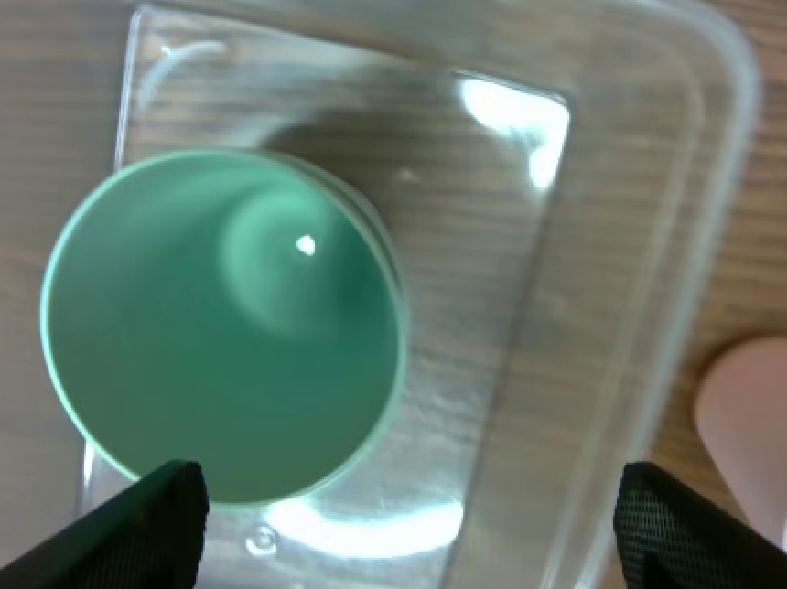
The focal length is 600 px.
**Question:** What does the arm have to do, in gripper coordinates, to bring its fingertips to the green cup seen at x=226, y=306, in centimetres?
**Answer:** Left by 6.3 centimetres, down by 2.5 centimetres and forward by 11.5 centimetres

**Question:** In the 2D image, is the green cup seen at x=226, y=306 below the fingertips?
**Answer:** No

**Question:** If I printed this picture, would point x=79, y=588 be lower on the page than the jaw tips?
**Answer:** Yes

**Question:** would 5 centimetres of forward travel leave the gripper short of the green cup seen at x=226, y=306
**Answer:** Yes

